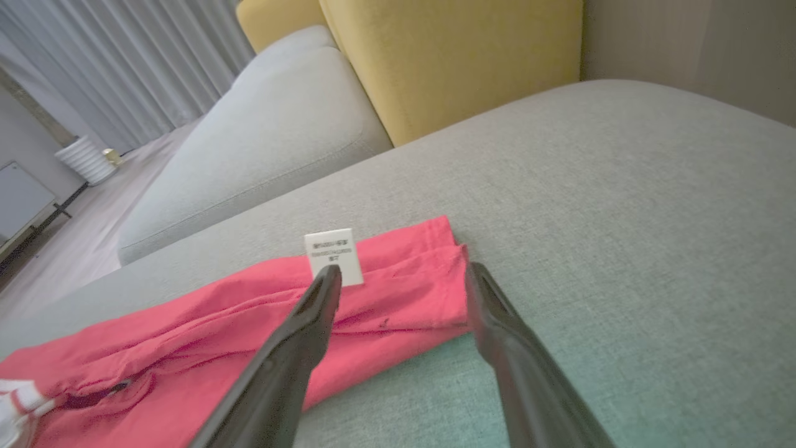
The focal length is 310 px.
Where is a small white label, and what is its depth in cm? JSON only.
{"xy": [330, 244], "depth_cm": 15.7}
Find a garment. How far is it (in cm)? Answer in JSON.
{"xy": [164, 356], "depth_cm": 18.5}
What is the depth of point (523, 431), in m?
0.062
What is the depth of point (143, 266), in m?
0.358
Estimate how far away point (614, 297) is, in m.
0.153
